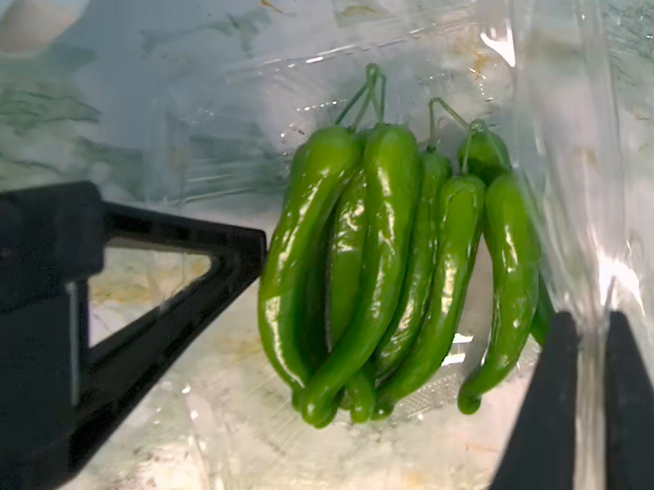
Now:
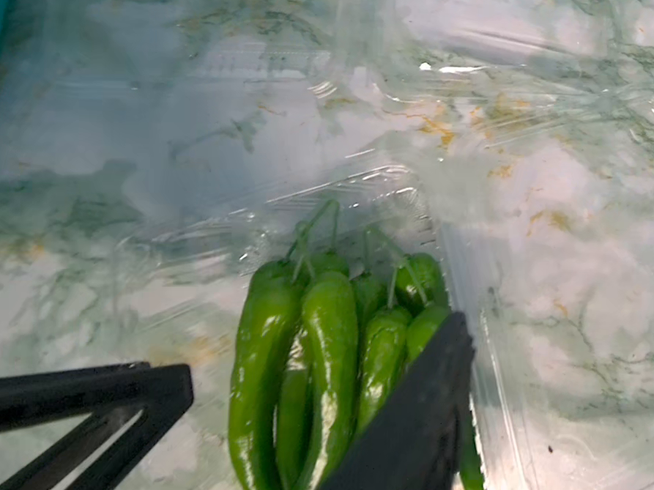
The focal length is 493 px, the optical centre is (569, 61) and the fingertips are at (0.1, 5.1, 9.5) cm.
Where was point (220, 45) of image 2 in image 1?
out of view
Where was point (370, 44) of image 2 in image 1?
out of view
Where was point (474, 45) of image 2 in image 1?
out of view
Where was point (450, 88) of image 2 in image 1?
[487, 9]
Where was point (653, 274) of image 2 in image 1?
out of view
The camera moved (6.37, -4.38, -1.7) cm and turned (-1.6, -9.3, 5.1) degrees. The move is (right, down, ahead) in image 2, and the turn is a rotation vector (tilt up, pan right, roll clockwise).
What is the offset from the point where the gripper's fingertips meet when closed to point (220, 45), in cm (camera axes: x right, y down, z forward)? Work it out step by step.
Match in image 1: out of view, so can't triangulate
Depth ≈ 27.1 cm
Right of the camera ≈ -19.4 cm
Down from the camera ≈ -0.9 cm
Offset = (right, down, depth) - fingertips = (-19.4, -0.9, 27.1) - (0.1, 5.1, 9.5) = (-19.5, -6.0, 17.6) cm
Is that point where the fingertips would close? no
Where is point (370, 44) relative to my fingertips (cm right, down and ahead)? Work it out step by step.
Match in image 1: out of view, so can't triangulate
Depth ≈ 27.5 cm
Right of the camera = (x - centre x) · depth / focal length = (370 - 569) · 27.5 / 493 = -11.1 cm
Down from the camera = (y - centre y) · depth / focal length = (44 - 61) · 27.5 / 493 = -0.9 cm
Offset = (right, down, depth) - fingertips = (-11.1, -0.9, 27.5) - (0.1, 5.1, 9.5) = (-11.2, -6.0, 18.0) cm
Is that point where the fingertips would close? no
